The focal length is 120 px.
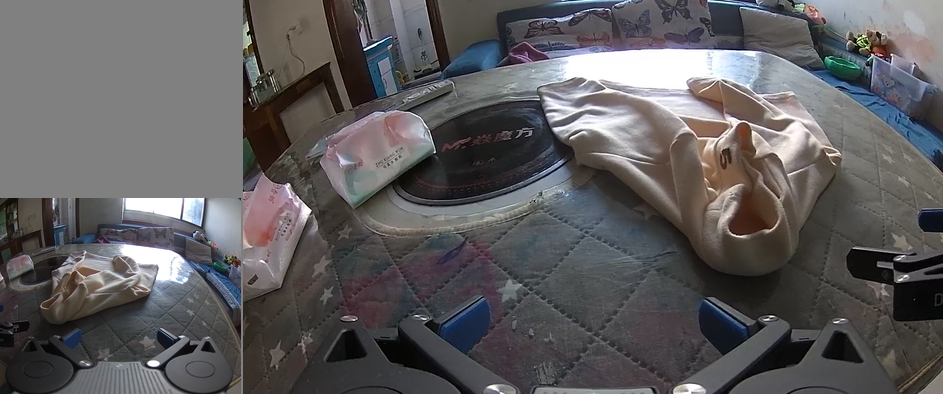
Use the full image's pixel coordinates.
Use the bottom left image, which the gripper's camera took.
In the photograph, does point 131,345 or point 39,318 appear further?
point 39,318

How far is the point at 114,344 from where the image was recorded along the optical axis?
0.533ft

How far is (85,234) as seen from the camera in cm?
182.8

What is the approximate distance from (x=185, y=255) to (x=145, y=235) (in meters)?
0.77

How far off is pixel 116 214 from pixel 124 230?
0.40 metres

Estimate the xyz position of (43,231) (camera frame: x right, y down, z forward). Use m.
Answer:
(-1.591, -1.363, 1.727)

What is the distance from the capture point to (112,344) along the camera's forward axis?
0.16 m

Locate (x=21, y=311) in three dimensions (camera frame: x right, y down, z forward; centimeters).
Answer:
(-22.8, 3.2, 19.3)

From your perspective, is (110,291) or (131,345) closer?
(131,345)

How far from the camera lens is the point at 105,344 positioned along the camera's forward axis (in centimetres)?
16.2

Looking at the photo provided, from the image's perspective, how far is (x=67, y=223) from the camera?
321.3 centimetres

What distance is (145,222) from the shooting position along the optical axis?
6.203 ft

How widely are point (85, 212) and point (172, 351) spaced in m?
2.25

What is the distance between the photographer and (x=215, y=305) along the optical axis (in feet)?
0.81

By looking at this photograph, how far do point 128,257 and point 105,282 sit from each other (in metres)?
0.17

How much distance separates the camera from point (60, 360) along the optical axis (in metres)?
0.05

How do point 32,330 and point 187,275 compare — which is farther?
point 187,275

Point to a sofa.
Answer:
[134,234]
